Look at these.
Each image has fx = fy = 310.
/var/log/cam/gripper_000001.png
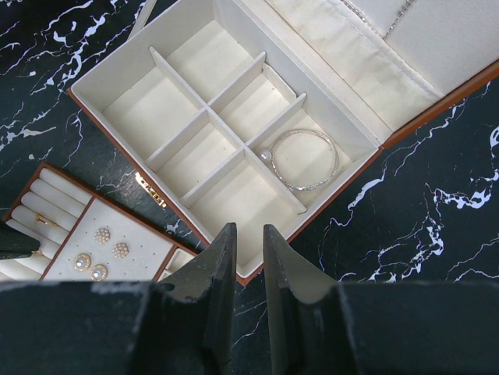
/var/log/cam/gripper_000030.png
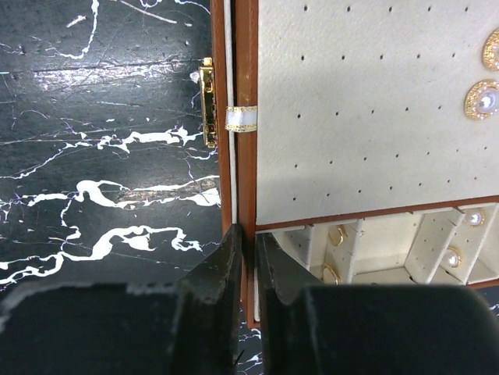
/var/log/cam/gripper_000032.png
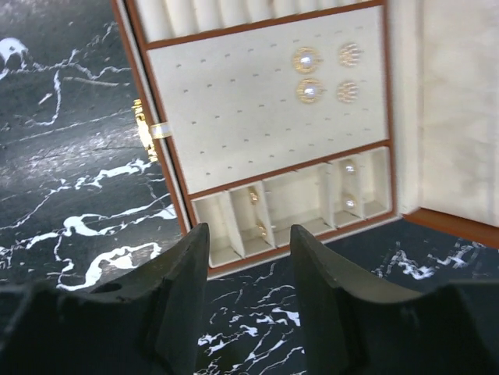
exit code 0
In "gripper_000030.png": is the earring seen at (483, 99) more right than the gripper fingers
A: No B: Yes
B
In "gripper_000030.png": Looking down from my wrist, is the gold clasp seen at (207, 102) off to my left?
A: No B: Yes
B
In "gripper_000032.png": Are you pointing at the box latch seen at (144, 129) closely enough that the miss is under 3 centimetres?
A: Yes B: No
B
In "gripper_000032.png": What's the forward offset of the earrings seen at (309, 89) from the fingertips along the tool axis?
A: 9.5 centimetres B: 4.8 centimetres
A
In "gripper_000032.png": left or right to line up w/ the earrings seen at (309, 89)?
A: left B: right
B
